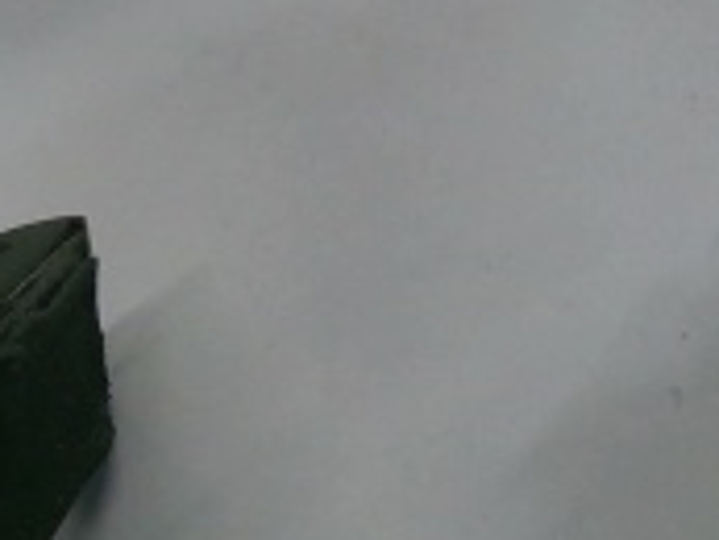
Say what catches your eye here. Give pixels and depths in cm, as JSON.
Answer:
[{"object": "bare mat", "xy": [455, 97], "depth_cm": 12.1}]

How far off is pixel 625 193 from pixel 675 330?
1.9 cm

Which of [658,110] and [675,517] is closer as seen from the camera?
[675,517]

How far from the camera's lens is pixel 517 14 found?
12.7 cm

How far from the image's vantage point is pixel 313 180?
4.55 inches

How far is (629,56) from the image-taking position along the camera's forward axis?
0.123 m

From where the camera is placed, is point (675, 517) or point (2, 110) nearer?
point (675, 517)

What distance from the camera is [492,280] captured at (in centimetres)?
10.8

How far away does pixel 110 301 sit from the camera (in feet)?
0.357

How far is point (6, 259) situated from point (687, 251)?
77mm

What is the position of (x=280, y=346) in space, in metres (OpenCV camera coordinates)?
(-0.009, 0.009, 0.105)

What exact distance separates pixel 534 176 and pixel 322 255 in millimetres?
29

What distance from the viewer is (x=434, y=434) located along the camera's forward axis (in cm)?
10.0

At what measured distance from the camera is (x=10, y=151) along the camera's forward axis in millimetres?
119

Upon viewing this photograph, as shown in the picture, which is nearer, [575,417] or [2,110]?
[575,417]

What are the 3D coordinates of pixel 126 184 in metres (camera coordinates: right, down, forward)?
(-0.029, -0.011, 0.116)

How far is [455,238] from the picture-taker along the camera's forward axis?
11.1 cm

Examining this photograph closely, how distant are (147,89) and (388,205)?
3.7 centimetres
